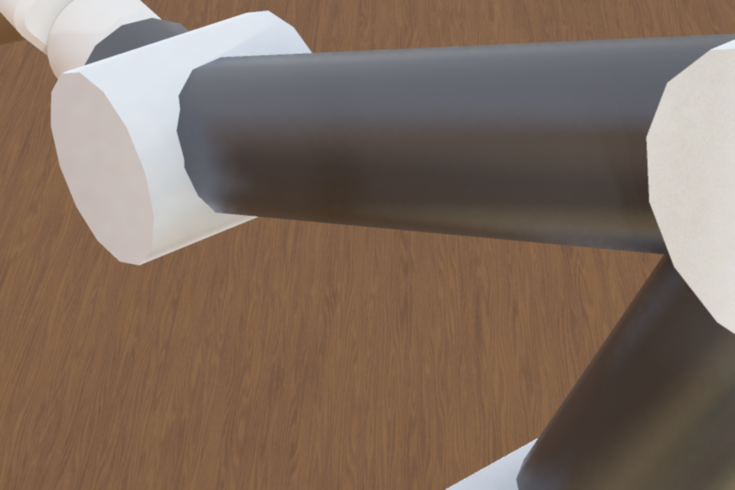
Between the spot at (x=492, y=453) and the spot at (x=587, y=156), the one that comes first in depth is the spot at (x=587, y=156).
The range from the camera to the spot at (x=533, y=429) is 2.11 meters.
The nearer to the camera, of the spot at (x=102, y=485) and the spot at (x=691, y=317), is the spot at (x=691, y=317).
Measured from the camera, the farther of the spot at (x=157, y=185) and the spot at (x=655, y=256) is the spot at (x=655, y=256).
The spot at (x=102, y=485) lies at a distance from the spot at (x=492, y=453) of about 0.52 meters.
